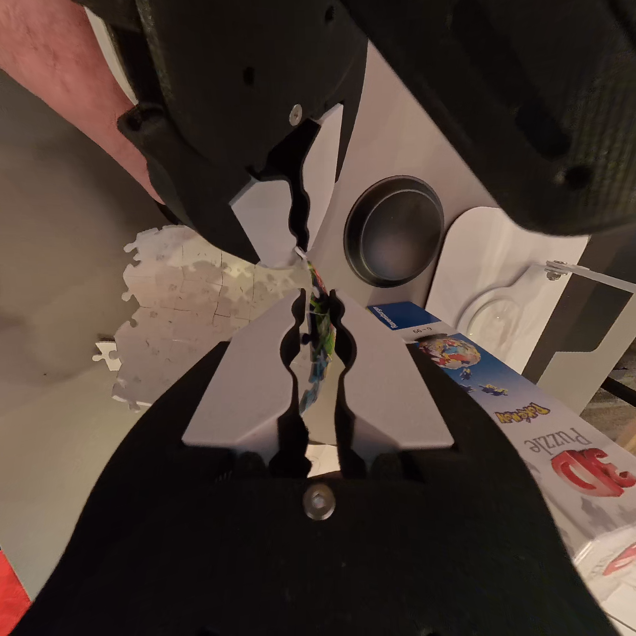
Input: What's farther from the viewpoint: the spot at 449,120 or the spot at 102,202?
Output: The spot at 102,202
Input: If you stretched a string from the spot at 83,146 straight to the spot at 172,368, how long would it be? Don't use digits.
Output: Fourteen centimetres
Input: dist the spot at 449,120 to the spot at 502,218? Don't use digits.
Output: Twenty-six centimetres
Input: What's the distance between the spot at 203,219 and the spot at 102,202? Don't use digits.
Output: Fourteen centimetres
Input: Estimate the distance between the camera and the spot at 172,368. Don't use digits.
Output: Seventeen centimetres
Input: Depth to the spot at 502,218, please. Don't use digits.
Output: Twenty-four centimetres
